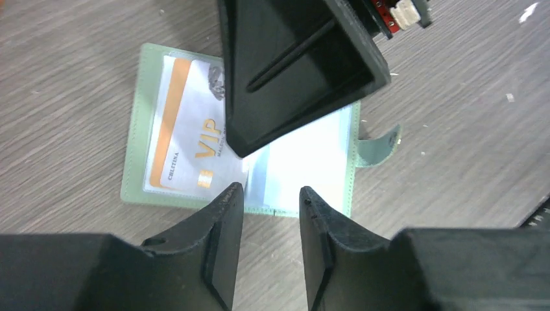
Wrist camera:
<question>Would the card holder at (x=365, y=153) sit on the left once the photo is rotated through 180 degrees?</question>
<answer>Yes.</answer>
<question>Shifting the gripper to the camera's left: is that moving closer to the pale VIP card at (x=197, y=165)?</question>
<answer>Yes.</answer>
<question>Scanning the photo from its right edge to its left, does the centre come before or after the card holder at (x=365, y=153)?</question>
<answer>After.</answer>
